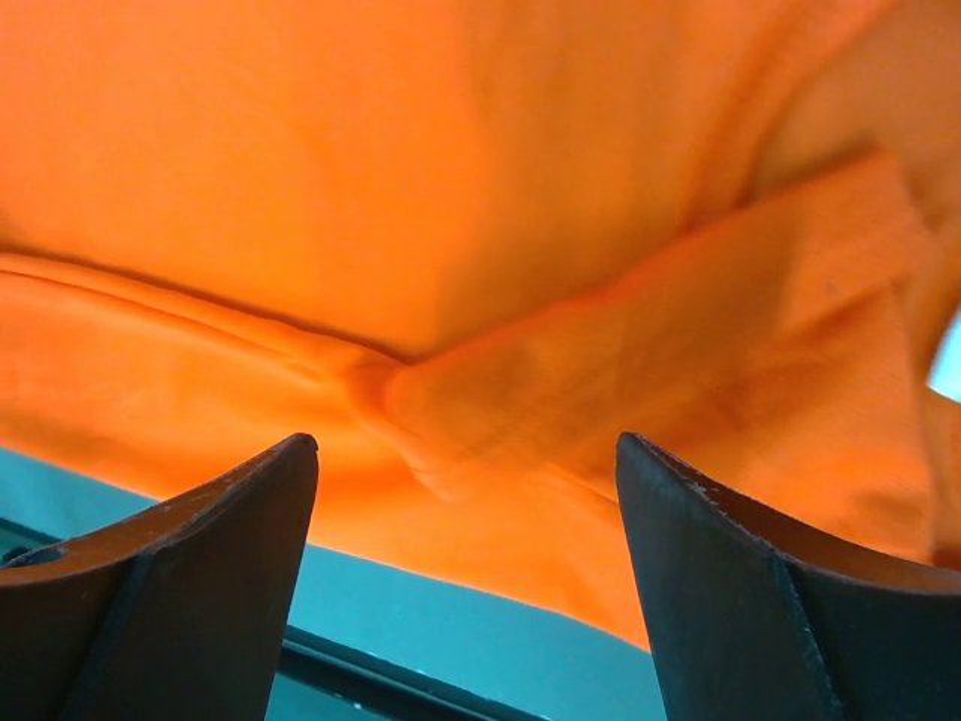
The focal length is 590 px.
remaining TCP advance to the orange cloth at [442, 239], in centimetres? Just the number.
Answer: 6.7
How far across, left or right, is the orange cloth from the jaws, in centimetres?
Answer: left by 0.8
